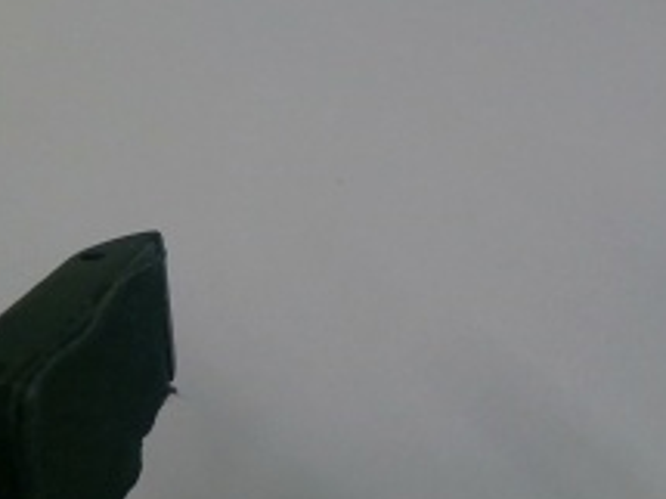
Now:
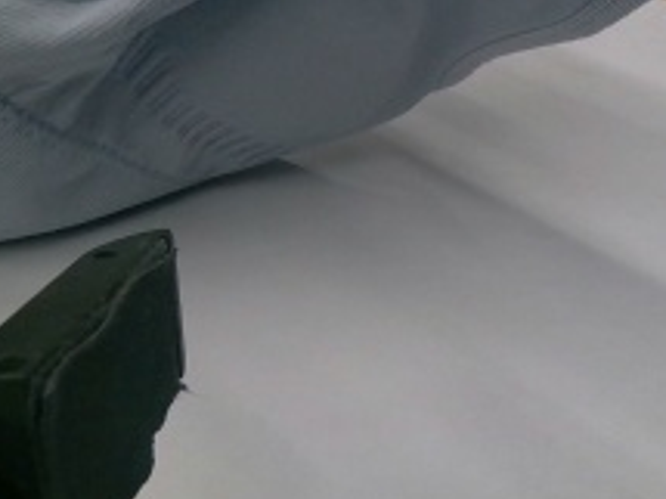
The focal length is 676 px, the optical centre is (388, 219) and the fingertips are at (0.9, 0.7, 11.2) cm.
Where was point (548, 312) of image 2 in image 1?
[554, 299]
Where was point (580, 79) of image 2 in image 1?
[585, 58]
